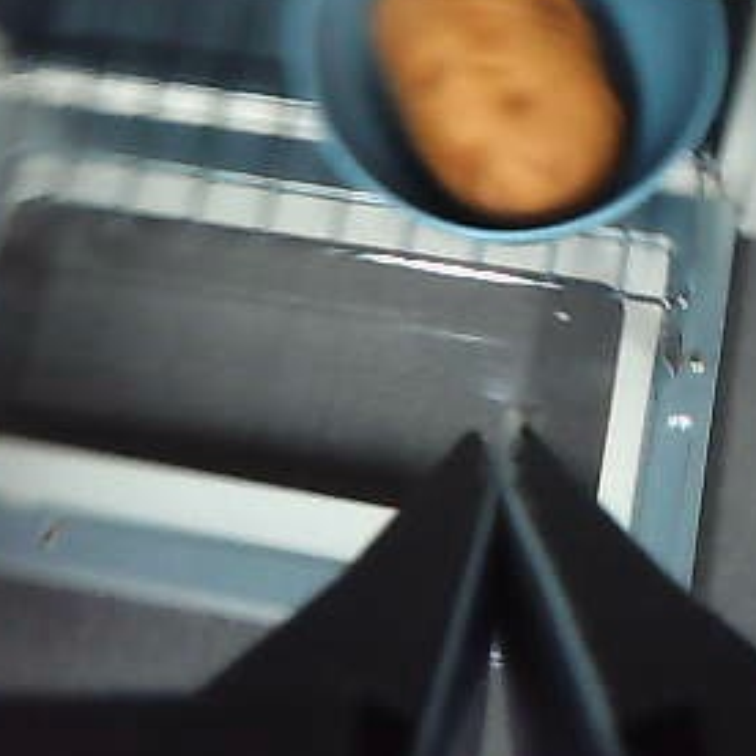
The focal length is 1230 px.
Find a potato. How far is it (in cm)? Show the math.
Pixel: (491, 53)
Endpoints: (400, 117), (598, 44)
Size in pixels = sqrt((598 - 400)^2 + (117 - 44)^2) = 211 px
True size ≈ 6.0 cm
Depth = focal length * true size / size in pixels = 1230 * 6.0 / 211 = 35.0 cm
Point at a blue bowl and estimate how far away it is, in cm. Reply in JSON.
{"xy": [661, 31], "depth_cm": 35.7}
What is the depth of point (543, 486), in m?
0.114
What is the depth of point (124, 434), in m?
0.458
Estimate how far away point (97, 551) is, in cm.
40.4
